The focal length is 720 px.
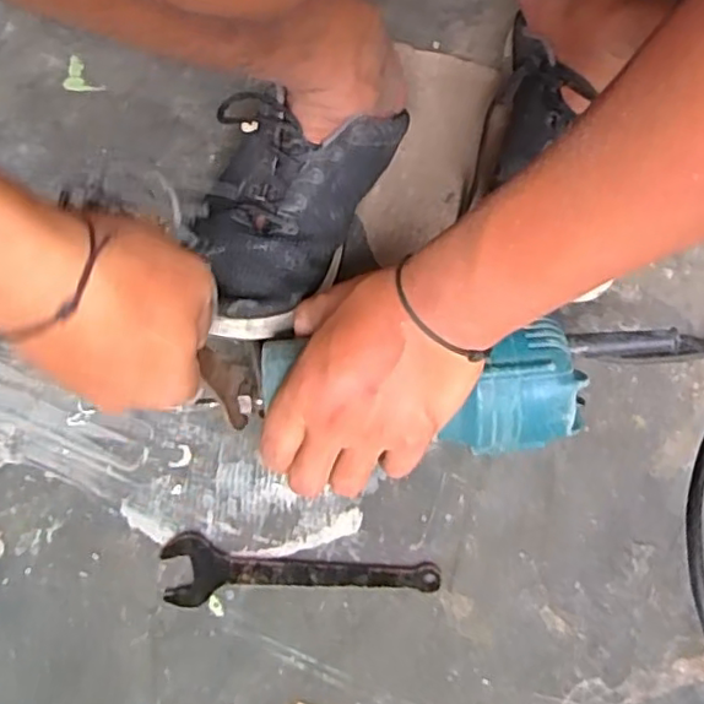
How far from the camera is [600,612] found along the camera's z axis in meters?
0.389

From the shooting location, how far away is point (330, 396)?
1.159 ft

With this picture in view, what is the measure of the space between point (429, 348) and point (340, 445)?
0.223 ft

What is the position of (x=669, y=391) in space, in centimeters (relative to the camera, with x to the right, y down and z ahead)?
(20.0, 2.5, 45.5)

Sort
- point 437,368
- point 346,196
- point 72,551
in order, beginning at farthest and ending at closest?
point 346,196, point 72,551, point 437,368

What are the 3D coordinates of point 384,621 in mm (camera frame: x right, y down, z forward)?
(17, 143, 382)

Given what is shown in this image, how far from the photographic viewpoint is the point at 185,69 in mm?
606

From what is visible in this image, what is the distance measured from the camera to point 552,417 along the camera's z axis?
0.381m

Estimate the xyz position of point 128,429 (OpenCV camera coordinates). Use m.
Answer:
(-0.136, 0.047, 0.435)

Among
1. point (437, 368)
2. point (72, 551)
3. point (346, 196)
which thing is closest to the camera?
point (437, 368)

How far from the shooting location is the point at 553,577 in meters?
0.396

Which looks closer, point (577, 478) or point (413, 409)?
point (413, 409)

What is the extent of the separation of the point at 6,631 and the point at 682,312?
462 mm

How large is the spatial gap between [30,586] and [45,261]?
0.229 meters

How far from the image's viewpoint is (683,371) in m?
0.462

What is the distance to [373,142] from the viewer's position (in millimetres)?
472

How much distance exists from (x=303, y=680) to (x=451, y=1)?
0.579 metres

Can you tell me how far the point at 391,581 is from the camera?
0.390 meters

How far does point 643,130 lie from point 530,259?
0.070 m

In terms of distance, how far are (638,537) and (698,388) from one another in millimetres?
110

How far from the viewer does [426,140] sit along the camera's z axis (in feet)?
1.877

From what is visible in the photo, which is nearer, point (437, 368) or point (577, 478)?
point (437, 368)

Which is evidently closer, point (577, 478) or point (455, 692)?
point (455, 692)
